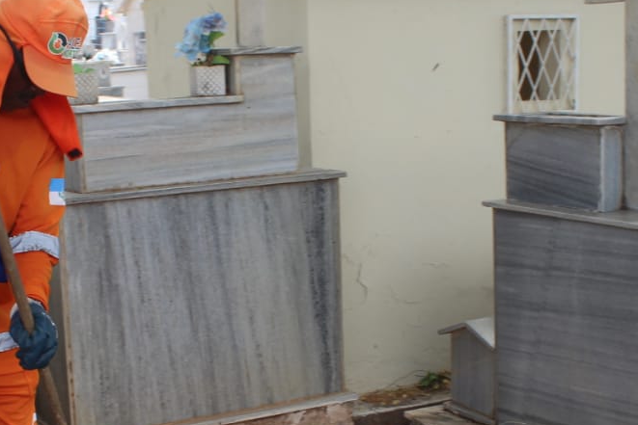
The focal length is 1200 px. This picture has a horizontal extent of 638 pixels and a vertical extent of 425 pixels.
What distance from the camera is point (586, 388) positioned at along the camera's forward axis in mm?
5070

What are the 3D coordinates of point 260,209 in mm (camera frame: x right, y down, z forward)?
(-268, -12, 5447)

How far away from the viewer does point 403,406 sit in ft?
20.7

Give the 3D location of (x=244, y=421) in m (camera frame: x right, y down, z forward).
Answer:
(-0.34, 0.95, 5.43)

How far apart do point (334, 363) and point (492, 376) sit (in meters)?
0.74

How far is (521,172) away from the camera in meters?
5.42

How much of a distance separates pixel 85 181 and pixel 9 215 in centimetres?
141

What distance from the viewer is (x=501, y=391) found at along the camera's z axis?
555cm

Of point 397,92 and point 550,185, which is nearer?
point 550,185

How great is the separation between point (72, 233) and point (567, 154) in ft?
6.92

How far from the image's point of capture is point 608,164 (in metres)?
5.04

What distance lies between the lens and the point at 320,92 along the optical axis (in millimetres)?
6244

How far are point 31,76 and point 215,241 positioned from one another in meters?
2.01

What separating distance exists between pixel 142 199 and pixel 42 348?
1794 mm

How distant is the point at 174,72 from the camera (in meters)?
7.30

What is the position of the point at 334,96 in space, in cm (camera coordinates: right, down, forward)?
(8, -59, 628)

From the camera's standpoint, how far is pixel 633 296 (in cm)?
481

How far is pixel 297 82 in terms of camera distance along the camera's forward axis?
20.7ft

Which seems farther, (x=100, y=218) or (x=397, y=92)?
(x=397, y=92)

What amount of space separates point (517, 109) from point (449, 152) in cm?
56
